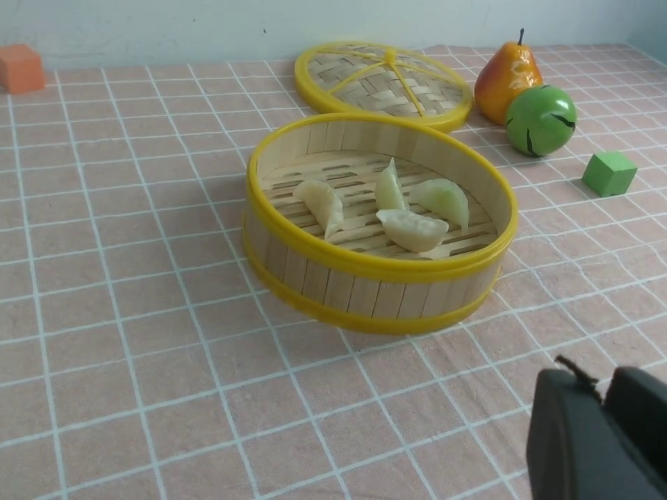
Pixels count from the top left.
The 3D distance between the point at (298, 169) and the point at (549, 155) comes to 33.5 centimetres.
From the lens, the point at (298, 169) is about 55.1 centimetres away.
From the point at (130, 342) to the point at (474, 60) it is 66.8 centimetres.
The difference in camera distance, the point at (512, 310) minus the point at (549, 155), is -21.3 centimetres.
